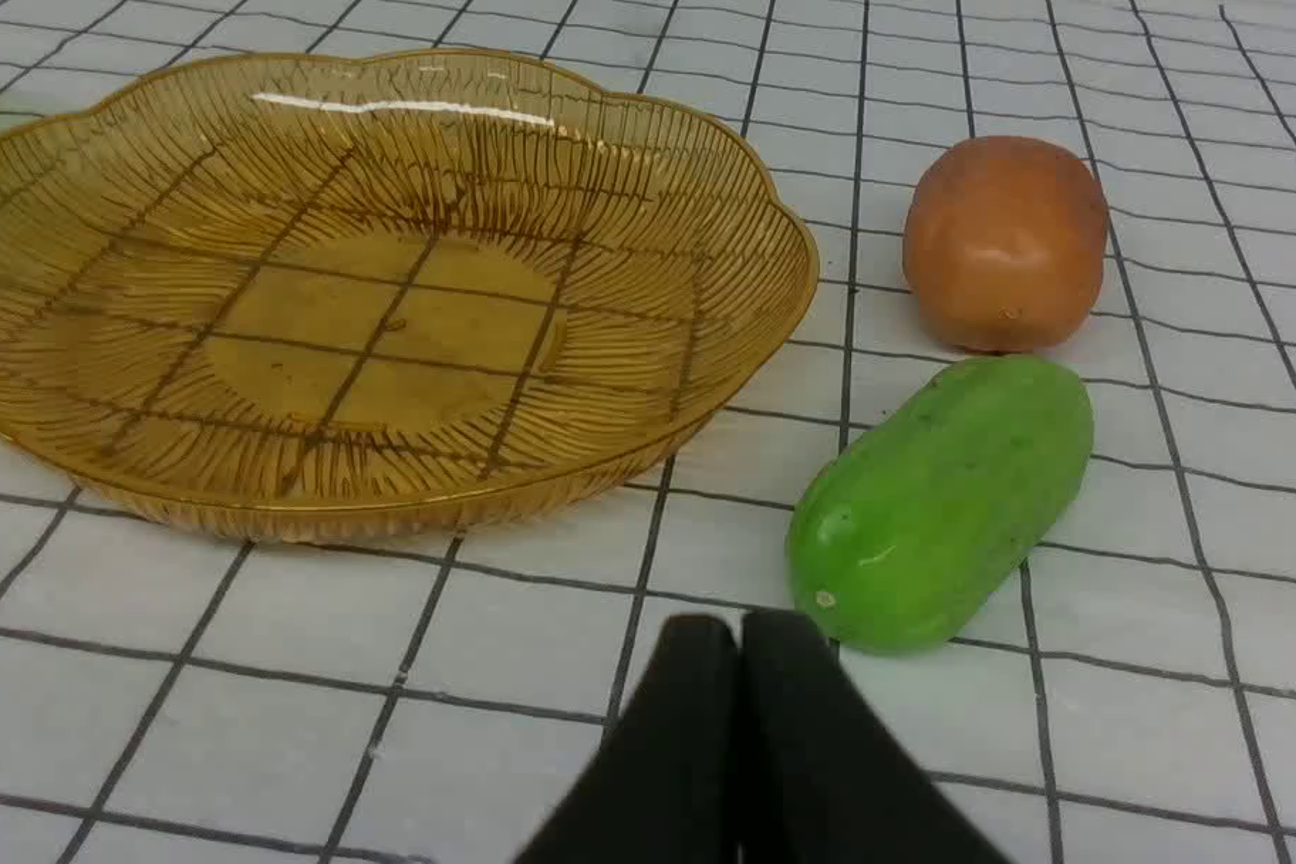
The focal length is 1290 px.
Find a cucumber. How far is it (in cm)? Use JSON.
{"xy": [944, 492], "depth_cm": 29.4}
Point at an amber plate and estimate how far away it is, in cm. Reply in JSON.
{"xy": [350, 300], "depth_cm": 40.7}
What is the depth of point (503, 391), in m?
0.375
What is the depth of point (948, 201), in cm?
39.0
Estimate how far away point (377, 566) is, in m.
0.317
